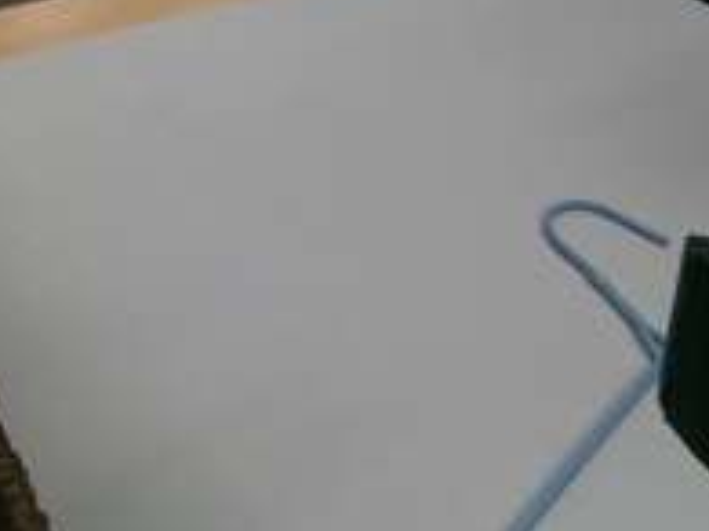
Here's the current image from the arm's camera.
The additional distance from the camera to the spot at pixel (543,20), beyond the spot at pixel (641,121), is 8.1 cm.
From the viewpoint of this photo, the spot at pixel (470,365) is 33.5 cm away.
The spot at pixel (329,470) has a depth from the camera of 28.6 cm.
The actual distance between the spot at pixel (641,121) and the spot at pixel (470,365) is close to 23.8 cm.
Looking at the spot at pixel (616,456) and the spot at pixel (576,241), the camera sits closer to the spot at pixel (616,456).
